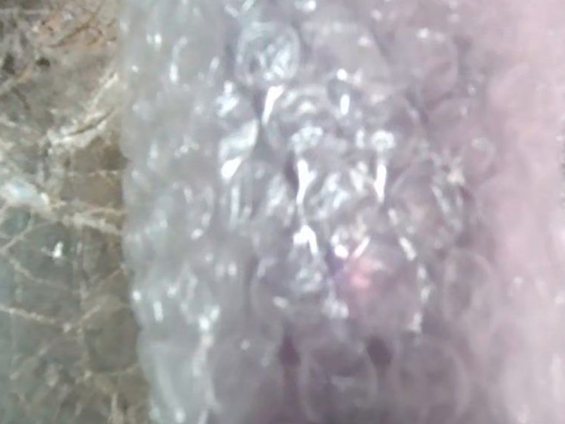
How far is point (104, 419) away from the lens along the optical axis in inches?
4.07

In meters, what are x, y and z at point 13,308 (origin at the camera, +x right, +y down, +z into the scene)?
(-0.049, 0.017, 0.105)

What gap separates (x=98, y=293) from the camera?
109 mm

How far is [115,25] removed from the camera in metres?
0.12

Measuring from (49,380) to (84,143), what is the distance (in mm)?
45

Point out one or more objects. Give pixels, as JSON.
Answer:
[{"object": "clear whitish bubble-wrap roll", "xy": [351, 146]}]

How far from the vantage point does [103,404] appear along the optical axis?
104mm

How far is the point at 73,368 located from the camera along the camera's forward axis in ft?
0.34

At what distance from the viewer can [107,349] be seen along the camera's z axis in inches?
4.20

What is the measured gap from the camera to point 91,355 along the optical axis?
0.11m

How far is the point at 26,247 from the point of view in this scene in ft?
0.35

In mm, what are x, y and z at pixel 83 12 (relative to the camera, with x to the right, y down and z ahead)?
(-43, -42, 122)
